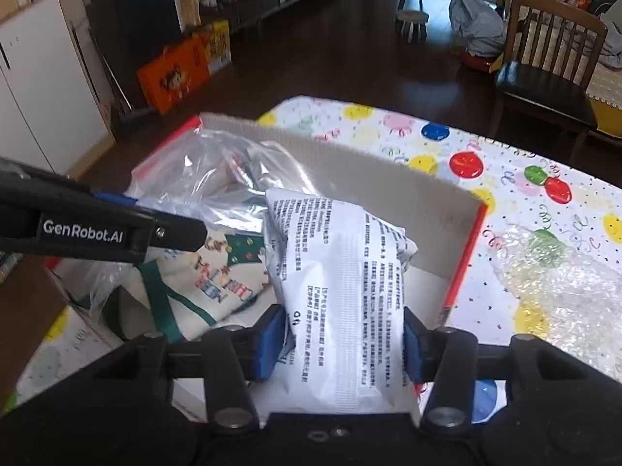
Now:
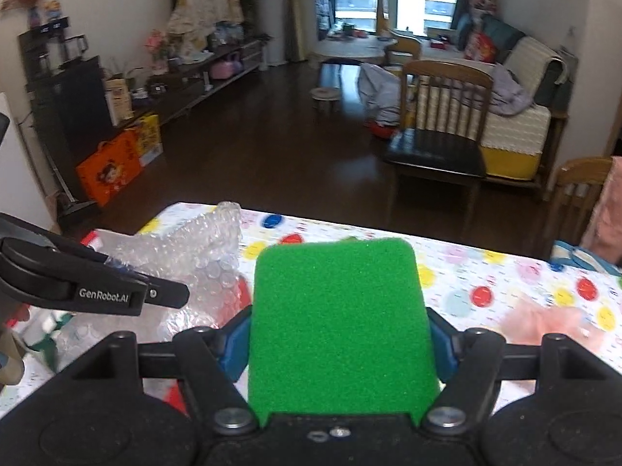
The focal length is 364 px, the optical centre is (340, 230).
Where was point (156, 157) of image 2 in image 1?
[224, 65]
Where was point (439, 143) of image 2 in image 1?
[542, 82]
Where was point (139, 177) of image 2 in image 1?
[205, 85]
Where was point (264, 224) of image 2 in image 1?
[427, 134]
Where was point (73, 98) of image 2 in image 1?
[137, 0]
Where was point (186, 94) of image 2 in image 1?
[259, 4]
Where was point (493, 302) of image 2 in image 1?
out of view
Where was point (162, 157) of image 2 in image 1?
[230, 66]
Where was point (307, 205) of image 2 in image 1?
hidden
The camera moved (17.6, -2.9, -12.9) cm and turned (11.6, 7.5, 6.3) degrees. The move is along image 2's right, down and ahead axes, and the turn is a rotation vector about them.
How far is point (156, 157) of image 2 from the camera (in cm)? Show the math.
Same point in image 1: (224, 65)
Lens distortion: too large to triangulate
Estimated depth ≈ 242.4 cm
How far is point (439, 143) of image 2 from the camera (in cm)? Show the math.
Same point in image 1: (542, 82)
Lens distortion: too large to triangulate
Estimated depth ≈ 157.9 cm
